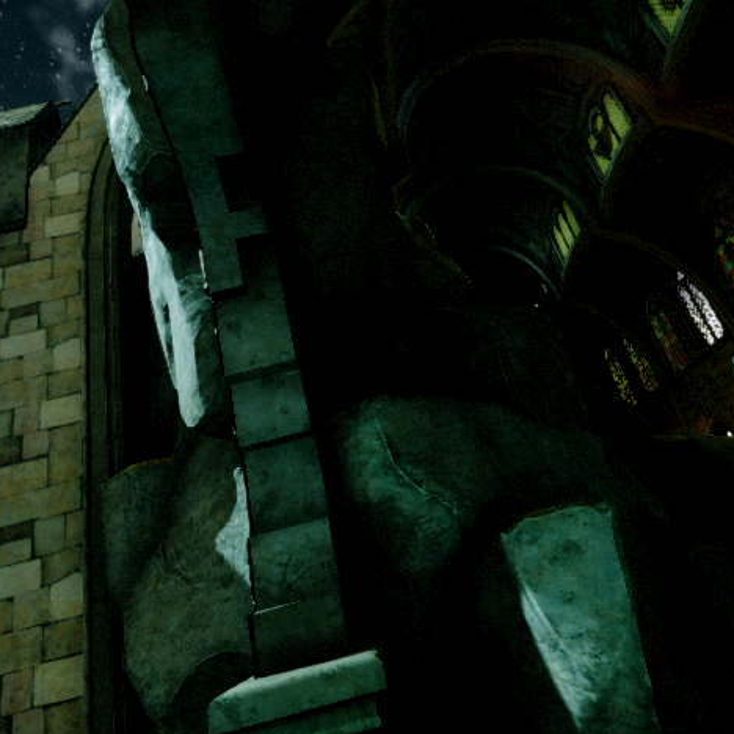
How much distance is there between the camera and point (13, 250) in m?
8.28

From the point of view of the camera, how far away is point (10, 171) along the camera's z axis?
351 inches

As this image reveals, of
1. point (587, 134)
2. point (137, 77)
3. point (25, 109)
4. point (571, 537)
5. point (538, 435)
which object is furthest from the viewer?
point (587, 134)

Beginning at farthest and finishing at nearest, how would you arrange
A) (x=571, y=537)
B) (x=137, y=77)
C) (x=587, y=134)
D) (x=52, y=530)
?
(x=587, y=134), (x=52, y=530), (x=137, y=77), (x=571, y=537)

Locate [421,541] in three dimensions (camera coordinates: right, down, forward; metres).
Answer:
(0.40, 1.28, 3.62)

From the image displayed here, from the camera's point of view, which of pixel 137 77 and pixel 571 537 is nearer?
pixel 571 537

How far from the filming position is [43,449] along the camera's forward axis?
686cm

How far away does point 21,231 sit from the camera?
27.6 feet

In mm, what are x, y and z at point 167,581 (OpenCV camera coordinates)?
(-2112, 2290, 5384)

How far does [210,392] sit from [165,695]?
2.72m

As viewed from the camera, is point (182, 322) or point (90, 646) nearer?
point (182, 322)

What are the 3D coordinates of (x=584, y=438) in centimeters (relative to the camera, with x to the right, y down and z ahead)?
(205, 68, 461)

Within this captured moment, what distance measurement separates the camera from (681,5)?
49.7ft

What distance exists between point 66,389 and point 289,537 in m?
5.26

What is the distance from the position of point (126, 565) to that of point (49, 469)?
1.86 m

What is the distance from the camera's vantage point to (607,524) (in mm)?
3064

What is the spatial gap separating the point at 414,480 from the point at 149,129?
13.4 ft

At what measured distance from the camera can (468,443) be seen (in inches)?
162

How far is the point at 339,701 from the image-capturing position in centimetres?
261

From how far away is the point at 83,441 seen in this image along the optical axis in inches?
265

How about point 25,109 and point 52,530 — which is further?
point 25,109

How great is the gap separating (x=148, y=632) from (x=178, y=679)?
78 centimetres

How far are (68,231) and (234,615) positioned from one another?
22.5ft
